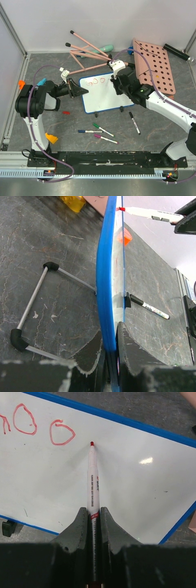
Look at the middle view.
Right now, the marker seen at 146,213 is 14 cm from the gripper tips.
